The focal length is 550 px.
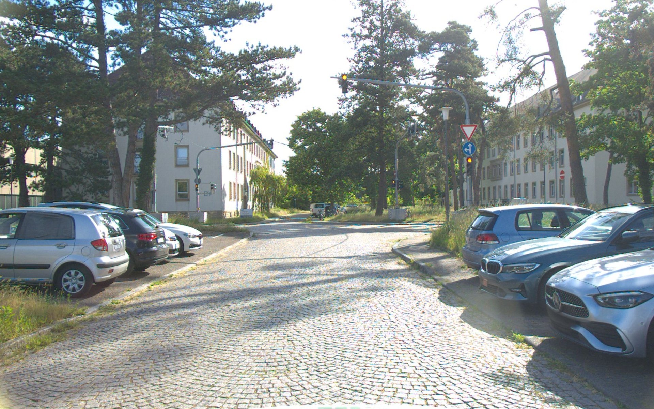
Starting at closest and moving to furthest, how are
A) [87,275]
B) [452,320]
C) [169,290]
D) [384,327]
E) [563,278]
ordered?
[563,278]
[384,327]
[452,320]
[87,275]
[169,290]

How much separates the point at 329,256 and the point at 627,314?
12074 mm

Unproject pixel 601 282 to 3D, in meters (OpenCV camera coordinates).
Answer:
(2.73, 0.78, 5.59)

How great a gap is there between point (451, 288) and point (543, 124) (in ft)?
67.8

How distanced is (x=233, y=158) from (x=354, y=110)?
18.8 m

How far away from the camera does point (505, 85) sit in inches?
1094

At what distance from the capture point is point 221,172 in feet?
192

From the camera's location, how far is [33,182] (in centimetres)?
4794

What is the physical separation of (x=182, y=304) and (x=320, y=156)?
57.3m

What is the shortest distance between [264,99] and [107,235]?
21.3 meters

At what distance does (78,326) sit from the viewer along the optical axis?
25.0ft

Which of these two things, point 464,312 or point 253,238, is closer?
point 464,312

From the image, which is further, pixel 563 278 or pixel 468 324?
pixel 468 324

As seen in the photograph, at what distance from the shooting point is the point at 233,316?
776cm

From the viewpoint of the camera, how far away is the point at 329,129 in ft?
222

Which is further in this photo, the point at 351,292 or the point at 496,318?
the point at 351,292

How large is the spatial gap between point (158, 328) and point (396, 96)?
43.7 meters

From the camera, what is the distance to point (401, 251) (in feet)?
58.0

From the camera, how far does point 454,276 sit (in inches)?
480

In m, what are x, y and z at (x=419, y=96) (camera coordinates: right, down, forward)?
(7.75, -8.82, 48.67)

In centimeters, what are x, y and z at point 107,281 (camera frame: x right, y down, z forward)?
(-411, 140, 1003)

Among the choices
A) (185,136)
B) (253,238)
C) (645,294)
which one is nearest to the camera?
(645,294)

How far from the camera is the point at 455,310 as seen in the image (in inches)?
336
